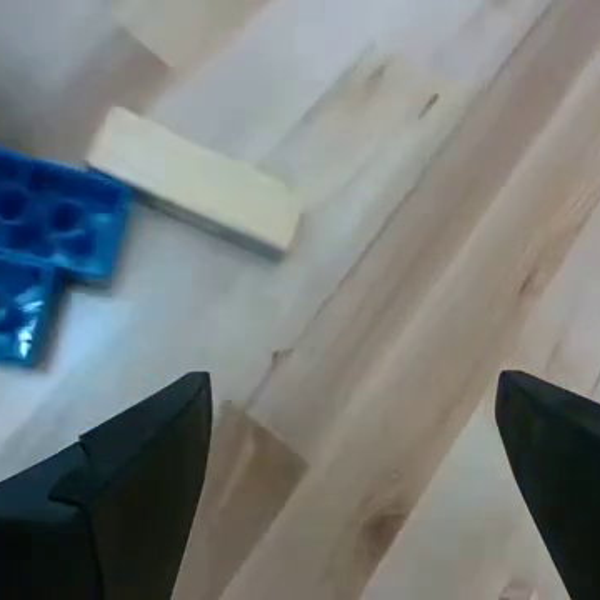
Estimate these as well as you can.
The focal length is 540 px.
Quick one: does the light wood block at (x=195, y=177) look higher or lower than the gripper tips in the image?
Higher
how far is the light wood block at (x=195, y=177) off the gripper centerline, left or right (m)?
Left: 0.049 meters
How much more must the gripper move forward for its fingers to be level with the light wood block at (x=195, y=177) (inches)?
3.9 inches
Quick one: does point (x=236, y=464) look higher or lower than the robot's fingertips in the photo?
Lower
